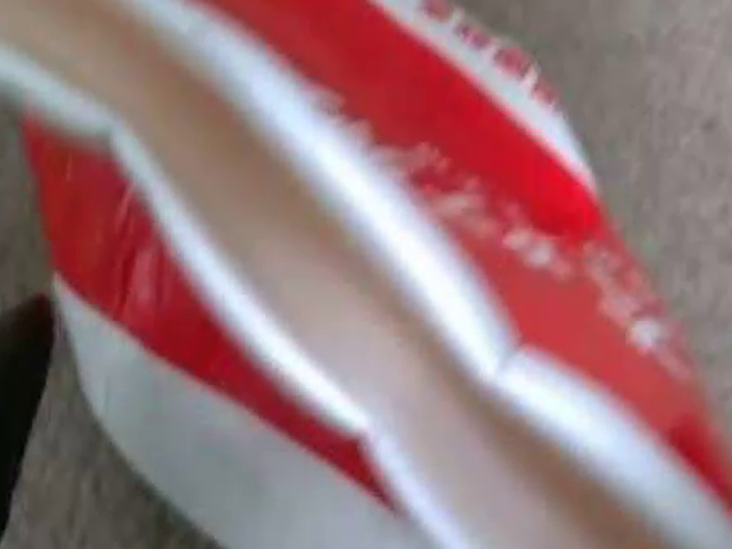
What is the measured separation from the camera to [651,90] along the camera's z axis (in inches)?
7.13

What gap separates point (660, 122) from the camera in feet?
0.586

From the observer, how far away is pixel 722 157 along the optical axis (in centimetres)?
17.7

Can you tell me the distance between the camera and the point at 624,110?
7.03 inches

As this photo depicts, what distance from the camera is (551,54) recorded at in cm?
18.2

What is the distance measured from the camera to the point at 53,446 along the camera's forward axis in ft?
0.470

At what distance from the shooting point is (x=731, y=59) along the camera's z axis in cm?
18.5

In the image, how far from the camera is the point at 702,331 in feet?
0.541

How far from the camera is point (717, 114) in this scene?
181 millimetres
